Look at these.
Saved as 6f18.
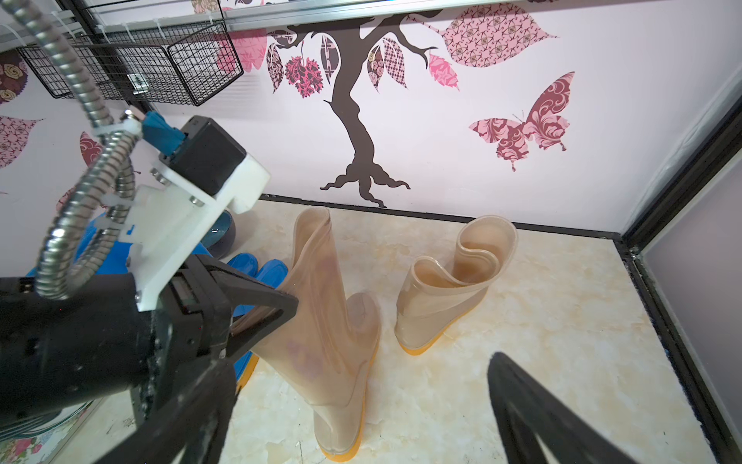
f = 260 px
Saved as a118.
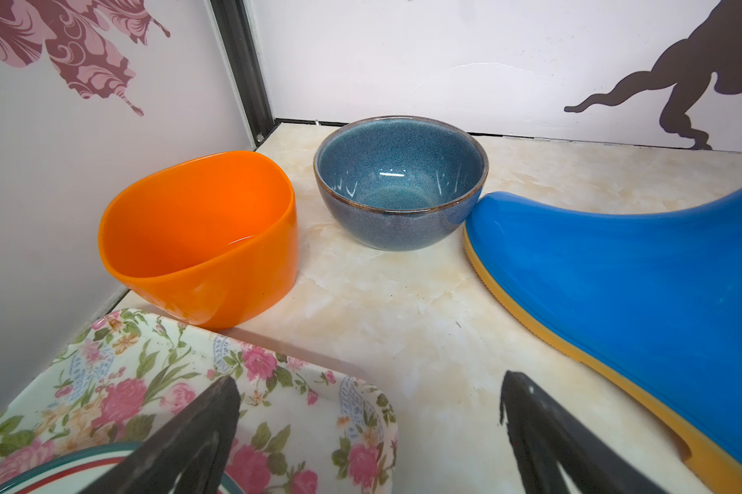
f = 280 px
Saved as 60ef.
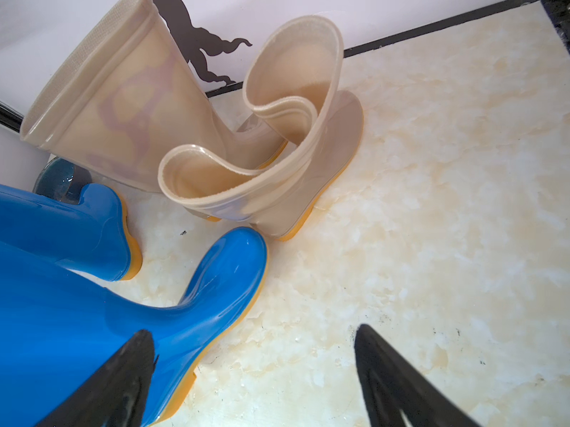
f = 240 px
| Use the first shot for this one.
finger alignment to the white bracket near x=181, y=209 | left 96 millimetres; up 33 millimetres |
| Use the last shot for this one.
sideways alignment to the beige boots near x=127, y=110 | left 131 millimetres |
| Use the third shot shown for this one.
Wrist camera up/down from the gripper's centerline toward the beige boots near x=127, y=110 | up |
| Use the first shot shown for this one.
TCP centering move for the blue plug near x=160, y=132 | left 97 millimetres; up 68 millimetres |
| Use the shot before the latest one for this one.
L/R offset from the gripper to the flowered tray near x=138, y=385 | left 142 millimetres |
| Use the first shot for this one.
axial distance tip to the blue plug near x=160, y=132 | 65 millimetres |
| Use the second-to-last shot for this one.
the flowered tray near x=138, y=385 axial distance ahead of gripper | 53 millimetres |
